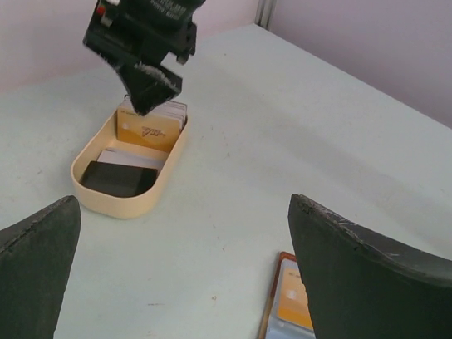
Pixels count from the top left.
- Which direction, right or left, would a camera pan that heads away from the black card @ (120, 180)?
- right
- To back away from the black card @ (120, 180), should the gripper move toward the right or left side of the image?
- right
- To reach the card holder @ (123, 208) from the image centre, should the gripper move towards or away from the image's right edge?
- away from
